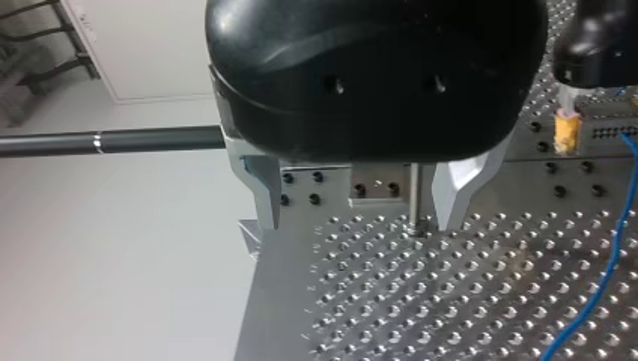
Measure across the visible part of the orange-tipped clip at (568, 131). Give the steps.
True size ~ 2.8 cm
Edges: (568, 116), (568, 154)
Size in the image = 154 - 116 = 38 px
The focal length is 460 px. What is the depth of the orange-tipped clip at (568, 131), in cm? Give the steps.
Distance from the camera = focal length * true size / size in the image = 460 * 2.8 / 38 = 33.9 cm
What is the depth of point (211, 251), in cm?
132.7
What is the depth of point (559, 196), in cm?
39.0
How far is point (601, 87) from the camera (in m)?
0.292
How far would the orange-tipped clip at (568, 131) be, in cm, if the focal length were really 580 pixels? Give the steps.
Distance from the camera = focal length * true size / size in the image = 580 * 2.8 / 38 = 42.7 cm
